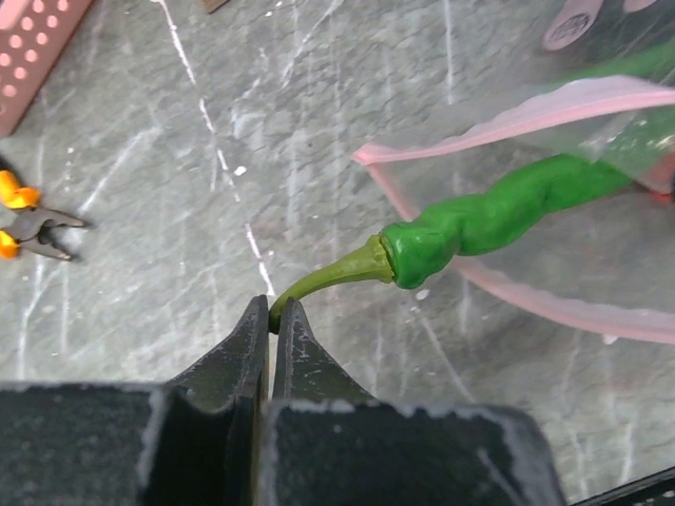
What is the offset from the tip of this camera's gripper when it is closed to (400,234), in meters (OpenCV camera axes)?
(0.040, -0.025, 0.011)

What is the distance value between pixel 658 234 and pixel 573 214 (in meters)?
0.05

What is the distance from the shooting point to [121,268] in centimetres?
29.2

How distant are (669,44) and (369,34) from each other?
0.586 ft

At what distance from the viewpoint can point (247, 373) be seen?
3.32 inches

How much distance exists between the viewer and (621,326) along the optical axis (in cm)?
18.8

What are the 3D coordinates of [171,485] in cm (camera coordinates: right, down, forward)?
(-1.4, 1.9, 3.7)

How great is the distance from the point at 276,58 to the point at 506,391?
262 mm

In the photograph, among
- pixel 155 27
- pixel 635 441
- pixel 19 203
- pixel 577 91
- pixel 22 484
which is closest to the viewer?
pixel 22 484

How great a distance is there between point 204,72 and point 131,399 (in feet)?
1.08

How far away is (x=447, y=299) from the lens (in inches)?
10.96

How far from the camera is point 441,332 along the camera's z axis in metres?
0.28

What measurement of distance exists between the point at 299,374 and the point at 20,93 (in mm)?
342

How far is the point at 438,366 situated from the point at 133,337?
19.0 centimetres

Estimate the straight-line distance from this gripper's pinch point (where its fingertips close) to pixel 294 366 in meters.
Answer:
0.06

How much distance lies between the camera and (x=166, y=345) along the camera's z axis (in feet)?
0.92

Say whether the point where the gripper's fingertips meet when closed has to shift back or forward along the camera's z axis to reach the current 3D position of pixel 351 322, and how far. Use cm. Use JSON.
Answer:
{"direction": "forward", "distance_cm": 13.0}

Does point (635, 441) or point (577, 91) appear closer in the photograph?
point (577, 91)

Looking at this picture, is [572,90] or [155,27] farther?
[155,27]

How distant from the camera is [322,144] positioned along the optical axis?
11.93 inches

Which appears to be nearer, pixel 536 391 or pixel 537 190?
pixel 537 190

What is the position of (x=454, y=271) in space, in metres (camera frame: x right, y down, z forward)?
(0.070, 0.011, 0.282)

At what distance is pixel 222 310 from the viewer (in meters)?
0.28

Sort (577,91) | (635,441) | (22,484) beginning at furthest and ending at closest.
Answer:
(635,441), (577,91), (22,484)

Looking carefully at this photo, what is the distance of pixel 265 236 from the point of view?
29.2cm

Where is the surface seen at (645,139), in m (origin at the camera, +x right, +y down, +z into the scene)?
(0.097, -0.036, 0.151)

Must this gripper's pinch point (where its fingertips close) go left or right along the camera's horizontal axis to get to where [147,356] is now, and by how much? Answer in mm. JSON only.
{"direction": "left", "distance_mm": 102}
